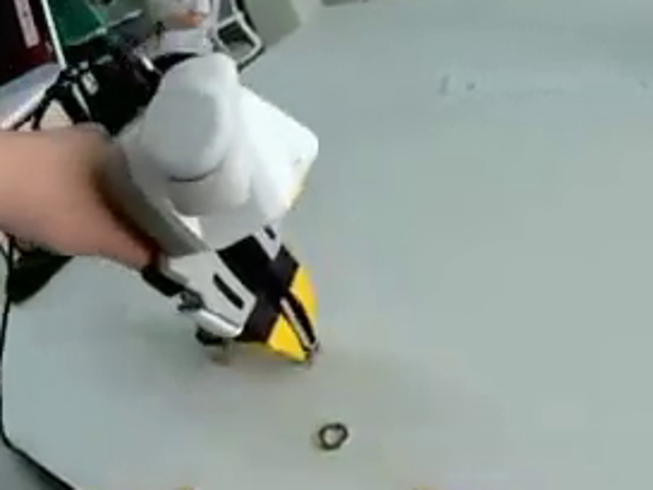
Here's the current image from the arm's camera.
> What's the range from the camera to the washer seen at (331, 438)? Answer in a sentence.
From the lens, the washer seen at (331, 438) is about 283 mm away.
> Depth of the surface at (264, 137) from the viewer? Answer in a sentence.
The surface at (264, 137) has a depth from the camera of 199 mm.
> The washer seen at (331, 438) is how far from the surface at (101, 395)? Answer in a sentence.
The surface at (101, 395) and the washer seen at (331, 438) sit about 201 mm from each other.
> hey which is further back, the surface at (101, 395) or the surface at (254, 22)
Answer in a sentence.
Between the surface at (101, 395) and the surface at (254, 22), the greater distance from the camera belongs to the surface at (254, 22).
